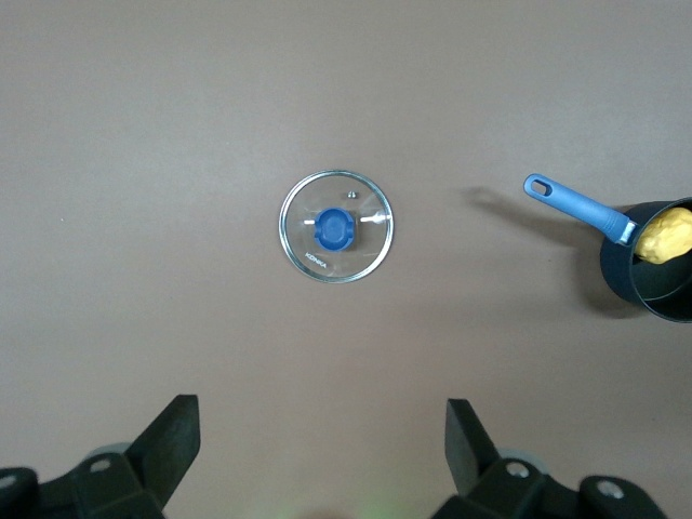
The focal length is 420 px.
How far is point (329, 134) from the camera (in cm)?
62.4
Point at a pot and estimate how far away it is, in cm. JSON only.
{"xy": [654, 283], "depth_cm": 63.3}
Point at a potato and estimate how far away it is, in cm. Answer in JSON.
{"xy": [665, 234], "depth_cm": 57.4}
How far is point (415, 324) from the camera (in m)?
0.661
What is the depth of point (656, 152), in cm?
61.6
